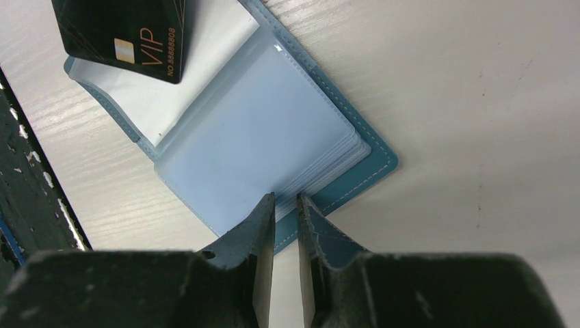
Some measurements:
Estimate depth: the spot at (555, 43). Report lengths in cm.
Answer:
11.4 cm
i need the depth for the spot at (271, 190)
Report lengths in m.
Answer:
0.149 m
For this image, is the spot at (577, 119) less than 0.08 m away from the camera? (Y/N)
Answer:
N
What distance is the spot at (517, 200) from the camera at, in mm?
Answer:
131 mm
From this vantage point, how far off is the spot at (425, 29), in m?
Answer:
0.123 m
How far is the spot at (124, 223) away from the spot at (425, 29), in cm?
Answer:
20.1 cm
